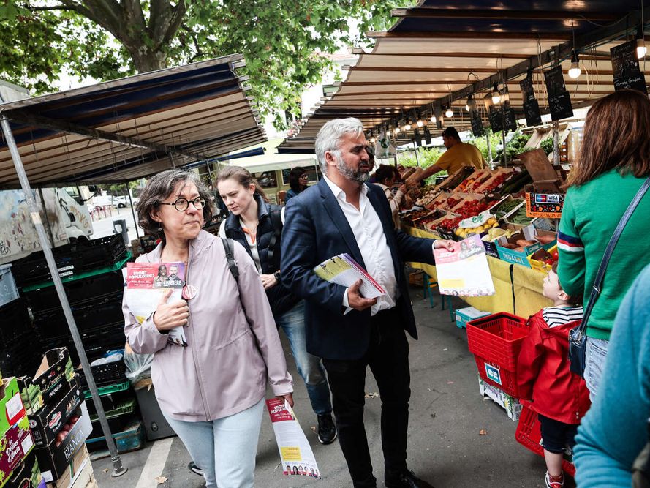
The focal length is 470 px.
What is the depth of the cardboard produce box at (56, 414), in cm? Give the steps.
Opposite edges: (33, 436), (83, 395)
True size ≈ 34.4 cm
Size in pixels = √((83 - 33)² + (436 - 395)²) = 65 px
Depth = focal length · true size / size in pixels = 470 · 34.4 / 65 = 248.7 cm
